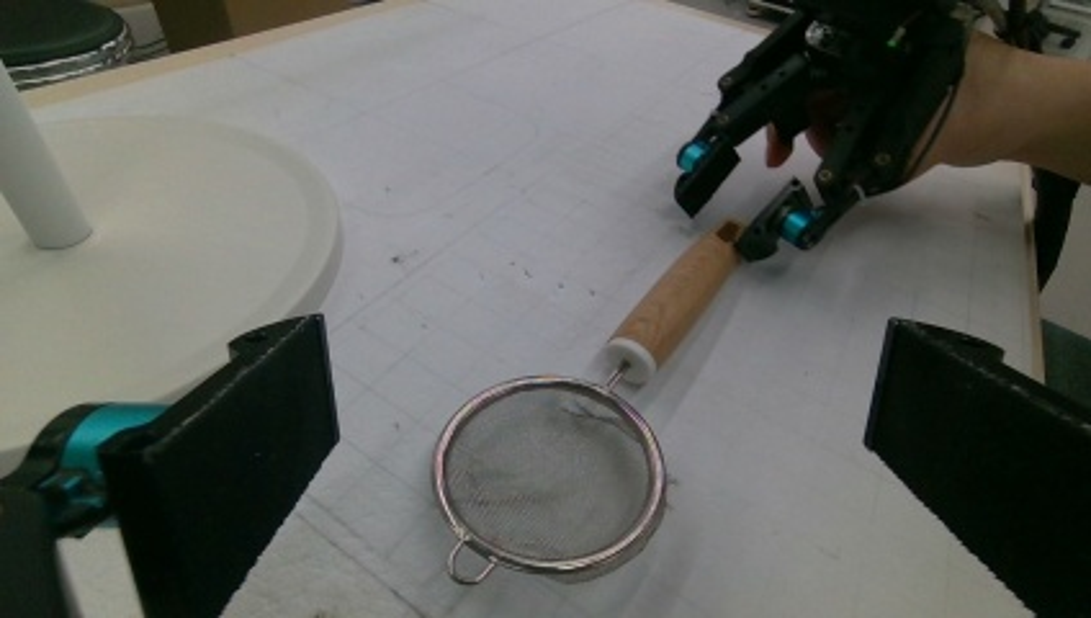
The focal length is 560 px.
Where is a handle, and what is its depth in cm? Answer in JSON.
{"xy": [652, 328], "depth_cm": 21.6}
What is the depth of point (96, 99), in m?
0.330
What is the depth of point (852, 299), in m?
0.271
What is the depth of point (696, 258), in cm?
25.1
